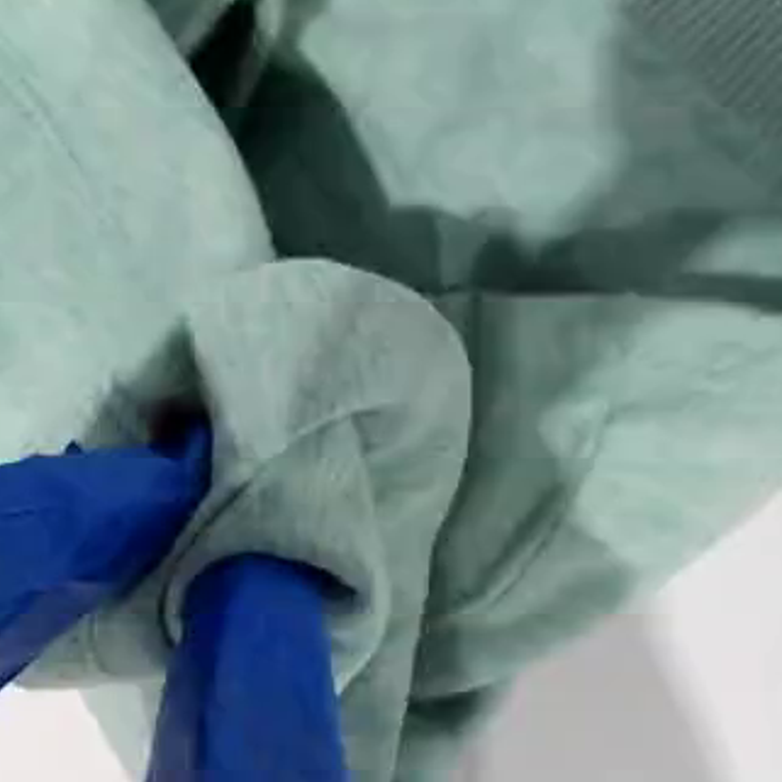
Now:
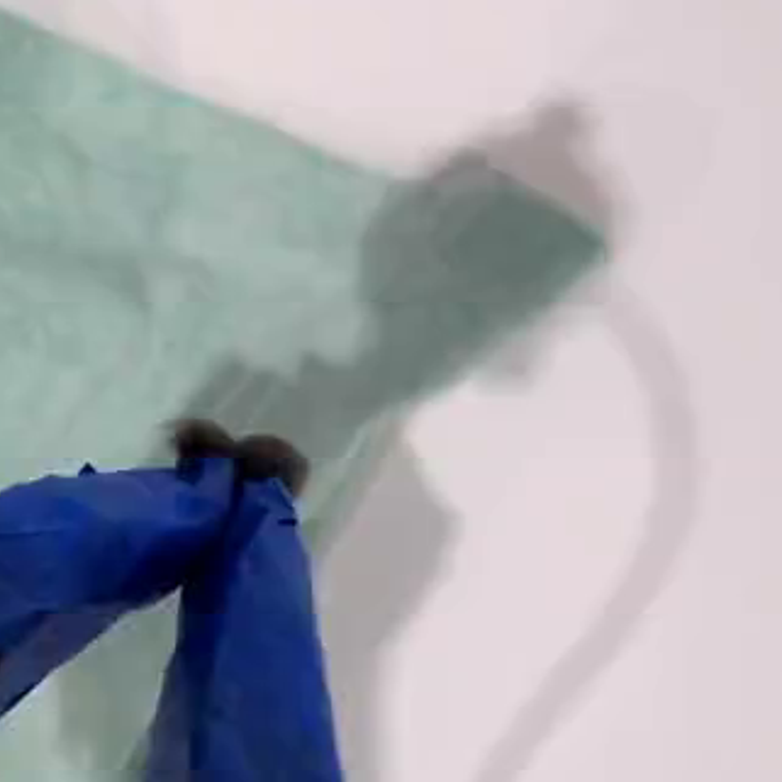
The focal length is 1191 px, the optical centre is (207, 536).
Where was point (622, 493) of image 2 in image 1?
out of view
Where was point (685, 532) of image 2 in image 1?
out of view
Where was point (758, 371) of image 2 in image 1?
out of view
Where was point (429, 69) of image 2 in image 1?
out of view
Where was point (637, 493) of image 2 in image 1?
out of view
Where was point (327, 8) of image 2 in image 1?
out of view
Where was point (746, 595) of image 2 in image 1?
out of view
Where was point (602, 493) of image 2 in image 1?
out of view
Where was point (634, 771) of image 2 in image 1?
out of view
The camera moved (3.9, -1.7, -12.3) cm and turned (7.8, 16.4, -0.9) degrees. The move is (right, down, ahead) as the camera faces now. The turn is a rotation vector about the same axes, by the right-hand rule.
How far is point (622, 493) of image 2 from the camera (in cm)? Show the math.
Same point in image 1: out of view, so can't triangulate
Depth by eye ≈ 27.5 cm
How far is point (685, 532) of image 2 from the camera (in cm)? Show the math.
Same point in image 1: out of view, so can't triangulate
Depth by eye ≈ 26.8 cm
